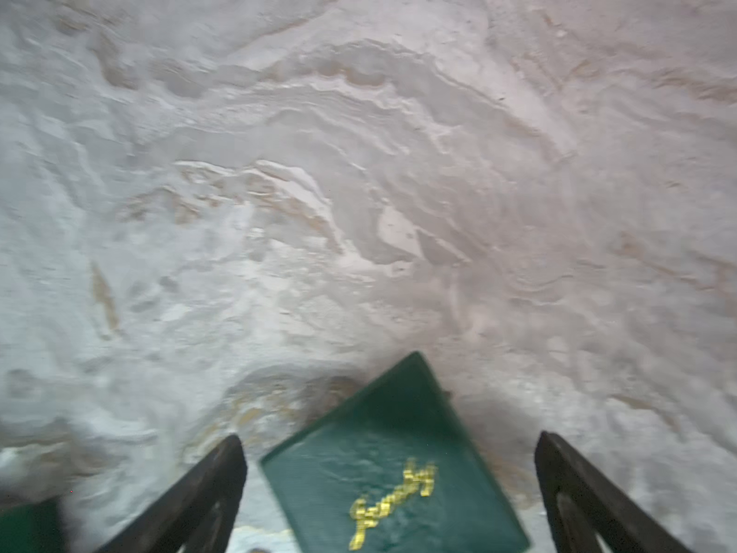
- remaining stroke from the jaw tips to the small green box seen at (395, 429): 3cm
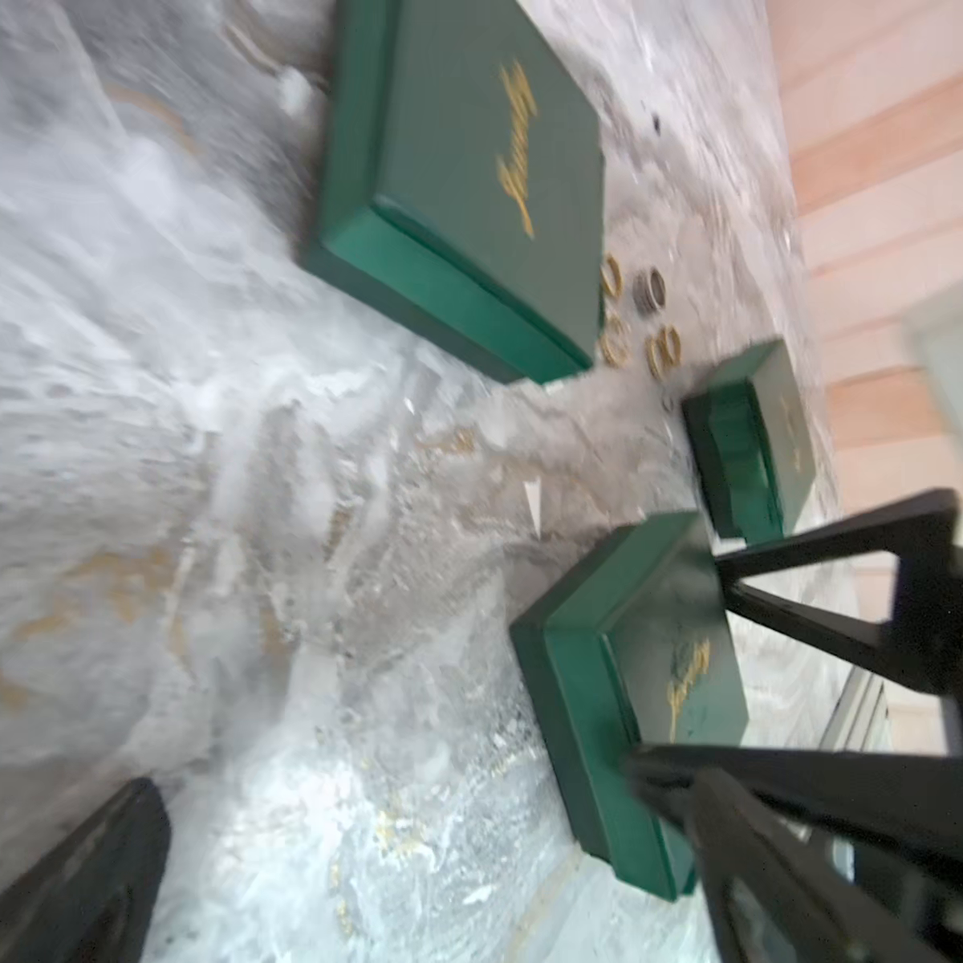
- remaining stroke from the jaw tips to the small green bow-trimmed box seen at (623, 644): 5cm
